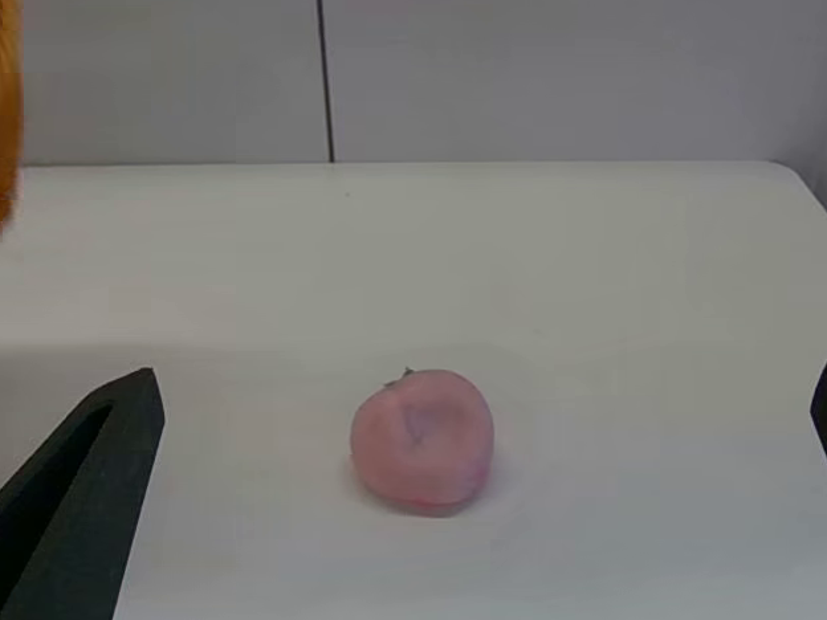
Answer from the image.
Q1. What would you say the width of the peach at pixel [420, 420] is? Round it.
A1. 6 cm.

